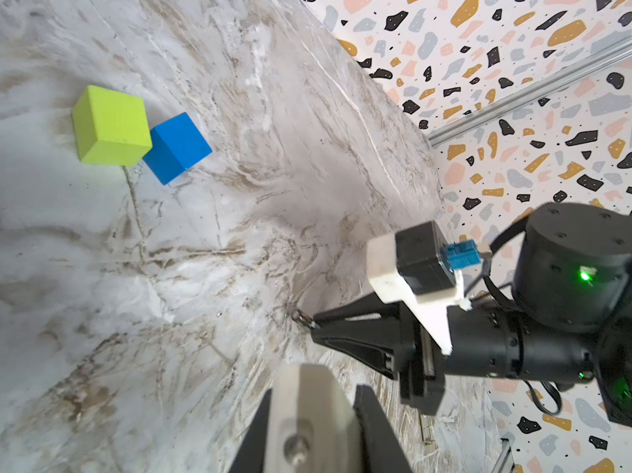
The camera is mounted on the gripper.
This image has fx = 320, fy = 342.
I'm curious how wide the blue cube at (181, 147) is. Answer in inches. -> 1.6
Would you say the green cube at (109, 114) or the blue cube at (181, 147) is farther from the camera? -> blue cube
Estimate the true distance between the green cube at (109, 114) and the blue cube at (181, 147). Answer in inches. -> 1.7
